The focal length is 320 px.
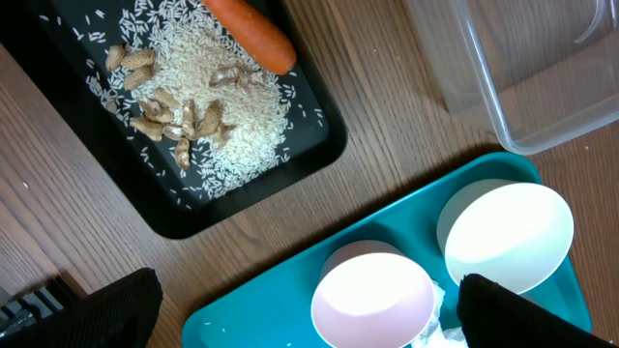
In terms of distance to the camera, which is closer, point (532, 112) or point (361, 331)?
point (532, 112)

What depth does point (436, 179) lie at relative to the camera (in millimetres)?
313

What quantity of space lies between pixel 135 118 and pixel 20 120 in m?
0.10

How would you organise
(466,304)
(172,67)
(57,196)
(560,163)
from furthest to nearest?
(560,163) → (57,196) → (172,67) → (466,304)

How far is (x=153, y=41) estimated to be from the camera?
0.831 feet

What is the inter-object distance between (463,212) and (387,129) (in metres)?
0.10

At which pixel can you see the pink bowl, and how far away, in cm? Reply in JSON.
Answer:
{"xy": [372, 296], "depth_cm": 34.8}

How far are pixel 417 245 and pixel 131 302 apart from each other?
0.30 m

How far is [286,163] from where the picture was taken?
296mm

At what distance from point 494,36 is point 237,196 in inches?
10.72

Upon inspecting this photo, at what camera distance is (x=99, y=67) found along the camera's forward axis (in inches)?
10.16

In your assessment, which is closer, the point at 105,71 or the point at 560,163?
the point at 105,71

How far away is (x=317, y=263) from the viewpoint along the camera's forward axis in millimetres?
333

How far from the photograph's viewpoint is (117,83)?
262 millimetres

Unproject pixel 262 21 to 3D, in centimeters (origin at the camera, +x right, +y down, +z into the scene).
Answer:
(-3.6, -11.6, 23.7)

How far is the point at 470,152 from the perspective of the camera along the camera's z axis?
30.6 centimetres

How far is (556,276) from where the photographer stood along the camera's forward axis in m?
0.36

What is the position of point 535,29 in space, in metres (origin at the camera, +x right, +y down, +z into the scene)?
(0.197, -0.128, 0.273)
